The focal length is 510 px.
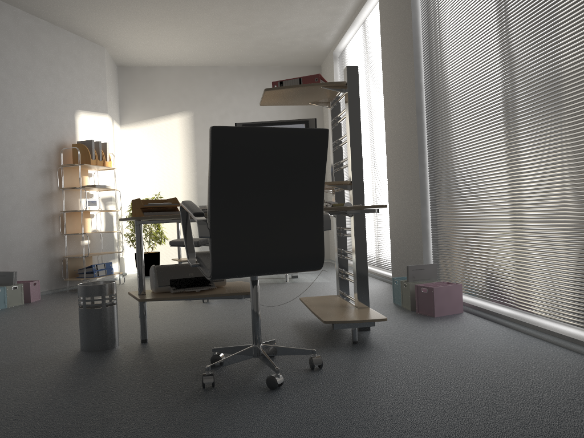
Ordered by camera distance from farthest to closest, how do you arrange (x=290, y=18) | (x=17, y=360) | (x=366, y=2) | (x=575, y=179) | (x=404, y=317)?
1. (x=290, y=18)
2. (x=366, y=2)
3. (x=404, y=317)
4. (x=17, y=360)
5. (x=575, y=179)

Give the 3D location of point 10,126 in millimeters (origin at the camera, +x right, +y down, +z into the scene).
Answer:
(-2831, -926, 5087)

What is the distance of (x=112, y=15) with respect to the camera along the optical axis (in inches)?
217

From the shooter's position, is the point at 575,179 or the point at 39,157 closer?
the point at 575,179

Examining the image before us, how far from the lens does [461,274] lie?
3657mm

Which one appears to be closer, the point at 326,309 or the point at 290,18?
the point at 326,309

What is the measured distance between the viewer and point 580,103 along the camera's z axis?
2383 mm

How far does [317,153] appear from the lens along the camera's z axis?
2.06 metres

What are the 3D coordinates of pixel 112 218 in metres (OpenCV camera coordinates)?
(-2.31, 0.00, 6.50)

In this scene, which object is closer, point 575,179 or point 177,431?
point 177,431

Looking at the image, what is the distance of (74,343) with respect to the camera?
303 cm

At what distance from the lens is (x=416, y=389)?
1.95m

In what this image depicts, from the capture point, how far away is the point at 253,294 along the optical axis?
2.26 metres

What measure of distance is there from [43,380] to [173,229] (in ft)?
16.9

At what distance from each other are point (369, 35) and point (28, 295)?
4.39 metres

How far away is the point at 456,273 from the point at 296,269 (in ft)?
6.58

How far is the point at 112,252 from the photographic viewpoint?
598 cm

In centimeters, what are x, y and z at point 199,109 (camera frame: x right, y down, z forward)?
(-136, -161, 746)

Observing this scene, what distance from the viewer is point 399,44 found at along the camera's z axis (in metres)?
4.45

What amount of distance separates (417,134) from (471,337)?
1964mm

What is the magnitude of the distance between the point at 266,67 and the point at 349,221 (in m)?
2.72

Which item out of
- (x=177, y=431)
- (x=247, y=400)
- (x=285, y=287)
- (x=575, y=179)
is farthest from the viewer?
(x=285, y=287)

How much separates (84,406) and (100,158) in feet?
14.3
